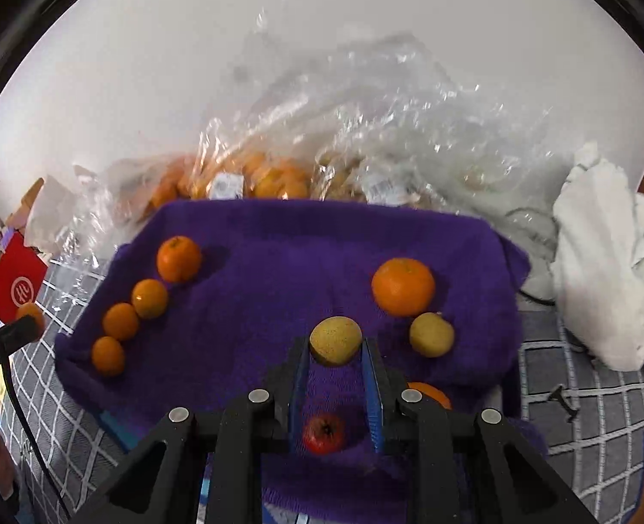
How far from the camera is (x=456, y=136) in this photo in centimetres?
22.7

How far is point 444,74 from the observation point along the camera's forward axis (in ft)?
0.70

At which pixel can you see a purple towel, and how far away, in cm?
(270, 252), 22.7 cm

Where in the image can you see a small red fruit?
(324,433)

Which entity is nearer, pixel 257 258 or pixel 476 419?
pixel 476 419

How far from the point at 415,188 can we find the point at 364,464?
0.714 feet

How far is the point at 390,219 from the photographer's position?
0.20 m

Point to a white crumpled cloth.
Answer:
[604,261]

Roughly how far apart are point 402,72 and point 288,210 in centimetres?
19.3

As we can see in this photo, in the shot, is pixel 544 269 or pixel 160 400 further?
pixel 544 269

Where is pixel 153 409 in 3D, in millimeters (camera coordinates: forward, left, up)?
(138, 122, -101)

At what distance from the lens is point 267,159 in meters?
0.29

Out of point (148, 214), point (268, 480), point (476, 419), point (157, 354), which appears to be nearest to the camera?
point (476, 419)

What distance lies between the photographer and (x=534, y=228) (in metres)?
0.21

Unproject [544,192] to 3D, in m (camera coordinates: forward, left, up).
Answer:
(0.216, -0.253, 0.086)

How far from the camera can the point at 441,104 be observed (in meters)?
0.21

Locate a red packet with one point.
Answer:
(15, 283)

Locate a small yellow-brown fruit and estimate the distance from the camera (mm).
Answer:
(335, 339), 108 mm

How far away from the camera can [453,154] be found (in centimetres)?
23.7

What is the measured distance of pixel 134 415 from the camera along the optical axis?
5.12 inches

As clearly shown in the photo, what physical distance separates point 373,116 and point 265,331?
0.761 feet

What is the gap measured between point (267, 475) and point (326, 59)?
363mm
